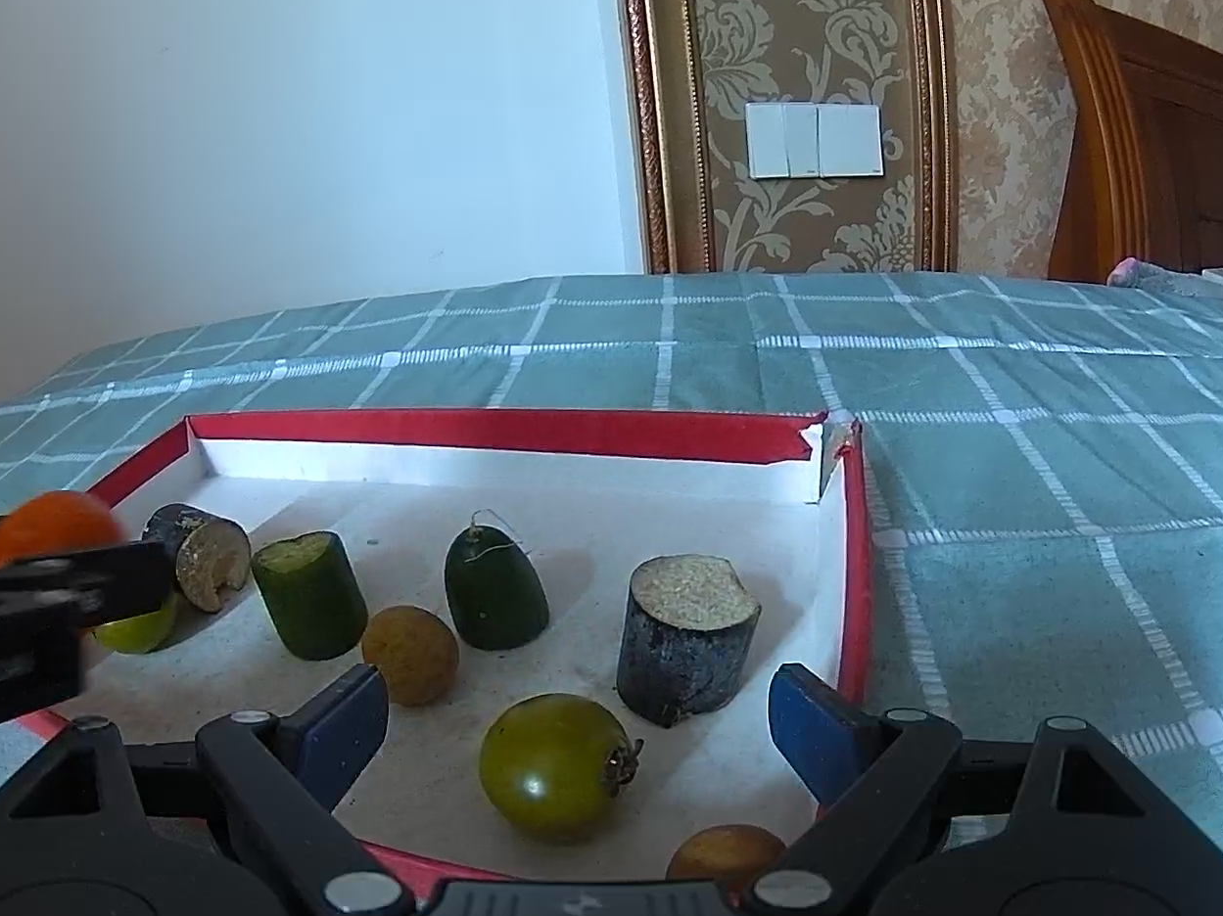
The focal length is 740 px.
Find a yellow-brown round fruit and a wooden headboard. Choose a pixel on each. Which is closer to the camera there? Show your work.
Yellow-brown round fruit: pixel (415, 651), depth ≈ 19.5 cm
Wooden headboard: pixel (1144, 196), depth ≈ 71.1 cm
Comparison: 19.5 < 71.1
Closer to the camera: yellow-brown round fruit
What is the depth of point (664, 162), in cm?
72.1
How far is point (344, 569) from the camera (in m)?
0.23
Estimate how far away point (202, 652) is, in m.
0.23
